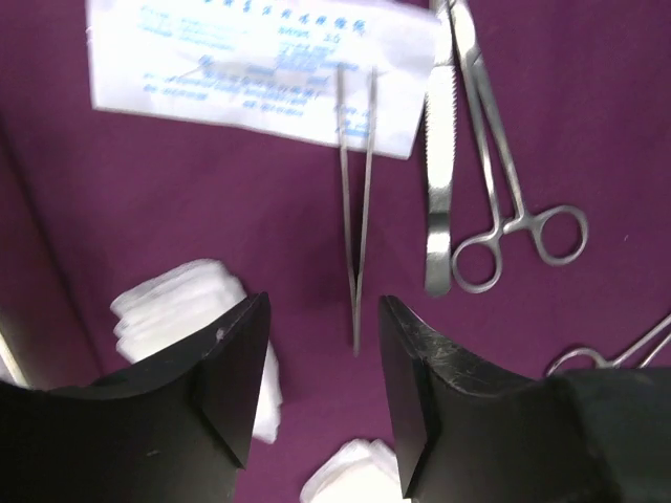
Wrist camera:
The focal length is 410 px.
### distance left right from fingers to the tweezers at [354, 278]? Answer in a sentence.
I need to move sideways to line up with the tweezers at [354, 278], and the move is 13 millimetres to the right.

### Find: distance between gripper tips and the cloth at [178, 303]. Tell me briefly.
Distance from the fingertips to the cloth at [178, 303]: 63 millimetres.

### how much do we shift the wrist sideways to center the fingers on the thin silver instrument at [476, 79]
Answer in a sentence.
In the left-right direction, the thin silver instrument at [476, 79] is displaced from the claw by 55 millimetres to the right.

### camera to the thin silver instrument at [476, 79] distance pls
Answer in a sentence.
The thin silver instrument at [476, 79] is at a depth of 145 millimetres.

